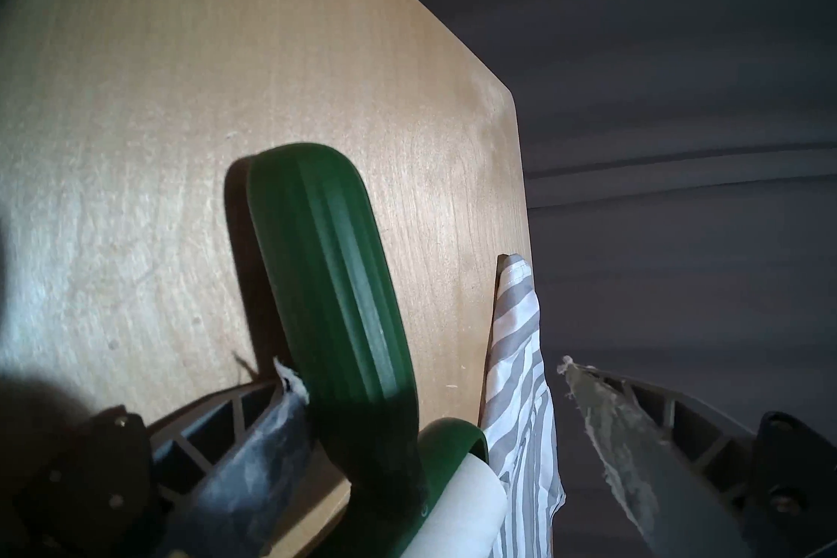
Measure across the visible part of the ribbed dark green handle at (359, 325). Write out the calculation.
Actual size ≈ 2.9 cm
Opposite edges: (289, 345), (400, 314)
Apparent size = √((400 − 289)² + (345 − 314)²) = 115 px
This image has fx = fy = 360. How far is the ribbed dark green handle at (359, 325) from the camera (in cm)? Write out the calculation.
Distance = focal length × actual size ÷ apparent size = 360 × 2.9 ÷ 115 = 9.1 cm
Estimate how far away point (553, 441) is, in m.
0.390
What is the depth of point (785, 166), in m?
0.714
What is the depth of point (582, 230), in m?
0.935
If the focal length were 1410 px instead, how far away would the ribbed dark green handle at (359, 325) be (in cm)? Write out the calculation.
Distance = focal length × actual size ÷ apparent size = 1410 × 2.9 ÷ 115 = 35.6 cm
